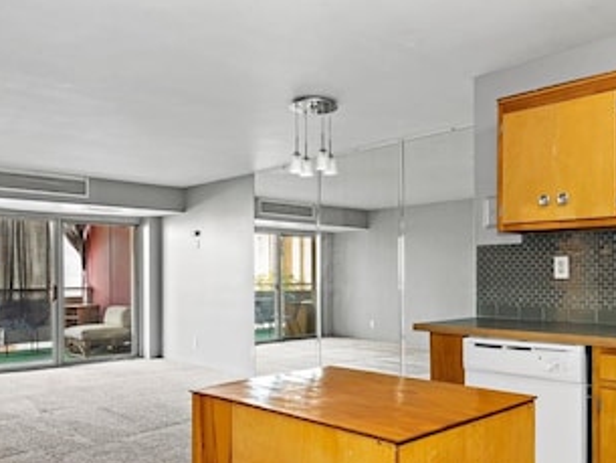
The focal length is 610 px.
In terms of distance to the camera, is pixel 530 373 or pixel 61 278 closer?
pixel 530 373

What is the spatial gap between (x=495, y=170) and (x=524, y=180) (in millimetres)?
262

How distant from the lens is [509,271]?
3.71m

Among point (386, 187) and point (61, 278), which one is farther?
point (61, 278)

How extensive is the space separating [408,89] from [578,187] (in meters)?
1.39

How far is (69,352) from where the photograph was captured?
8.17 meters

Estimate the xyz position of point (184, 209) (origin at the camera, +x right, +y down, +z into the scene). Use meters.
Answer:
(-1.59, -0.27, 8.32)

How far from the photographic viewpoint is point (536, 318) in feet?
11.5

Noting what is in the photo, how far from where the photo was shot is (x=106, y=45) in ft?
11.1

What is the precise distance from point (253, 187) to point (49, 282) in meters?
2.98

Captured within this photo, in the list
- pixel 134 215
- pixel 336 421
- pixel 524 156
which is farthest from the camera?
pixel 134 215

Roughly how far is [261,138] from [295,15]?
2569 mm

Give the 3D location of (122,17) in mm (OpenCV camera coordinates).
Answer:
(-842, -978, 3008)

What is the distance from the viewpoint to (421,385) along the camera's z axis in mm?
2075

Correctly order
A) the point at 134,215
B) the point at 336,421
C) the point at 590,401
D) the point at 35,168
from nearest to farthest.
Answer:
the point at 336,421
the point at 590,401
the point at 35,168
the point at 134,215

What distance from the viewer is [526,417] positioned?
179 cm

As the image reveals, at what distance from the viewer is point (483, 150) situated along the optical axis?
3.54 metres

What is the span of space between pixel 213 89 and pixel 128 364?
5.04 metres

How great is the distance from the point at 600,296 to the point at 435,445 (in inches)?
85.2

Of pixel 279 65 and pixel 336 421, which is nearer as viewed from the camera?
pixel 336 421

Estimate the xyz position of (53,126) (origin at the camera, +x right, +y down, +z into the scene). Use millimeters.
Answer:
(-1964, -803, 5085)

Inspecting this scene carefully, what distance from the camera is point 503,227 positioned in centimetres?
331

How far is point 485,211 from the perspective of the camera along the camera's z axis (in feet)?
11.5
